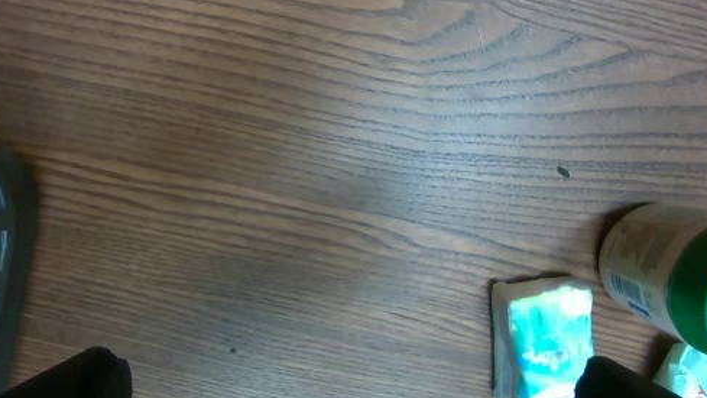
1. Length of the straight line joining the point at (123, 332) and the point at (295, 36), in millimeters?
Looks like 197 mm.
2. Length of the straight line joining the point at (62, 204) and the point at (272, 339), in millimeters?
Looks like 142 mm.
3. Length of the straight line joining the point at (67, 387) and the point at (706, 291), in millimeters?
Looks like 230 mm.
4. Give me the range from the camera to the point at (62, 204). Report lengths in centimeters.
Roughly 26.2 cm.
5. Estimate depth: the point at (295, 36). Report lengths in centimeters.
Depth: 25.7 cm.
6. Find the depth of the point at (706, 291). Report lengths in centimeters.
The point at (706, 291) sits about 19.6 cm away.
